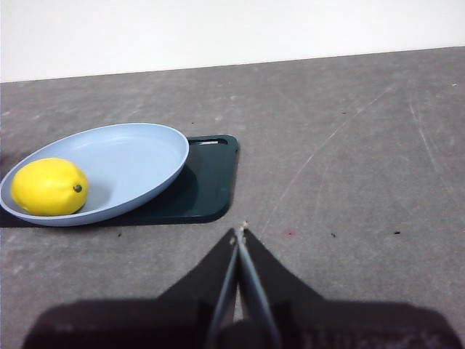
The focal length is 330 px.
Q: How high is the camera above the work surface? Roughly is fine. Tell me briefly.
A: The camera is at 21 cm.
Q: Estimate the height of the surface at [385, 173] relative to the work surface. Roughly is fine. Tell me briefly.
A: It's 0 cm up.
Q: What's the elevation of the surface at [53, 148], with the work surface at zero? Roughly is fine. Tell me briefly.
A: Its height is 3 cm.
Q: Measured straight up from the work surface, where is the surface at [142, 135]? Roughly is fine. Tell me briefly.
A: It's 2 cm up.
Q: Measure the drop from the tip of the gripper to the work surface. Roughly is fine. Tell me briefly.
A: The tips are 12 cm up.
